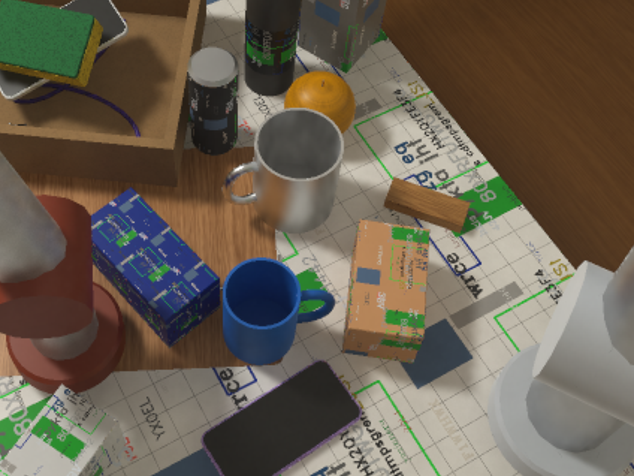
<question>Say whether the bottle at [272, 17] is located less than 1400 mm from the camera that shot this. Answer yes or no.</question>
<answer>yes</answer>
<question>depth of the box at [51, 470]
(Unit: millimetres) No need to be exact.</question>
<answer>780 mm</answer>
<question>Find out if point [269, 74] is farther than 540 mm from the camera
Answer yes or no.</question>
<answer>yes</answer>
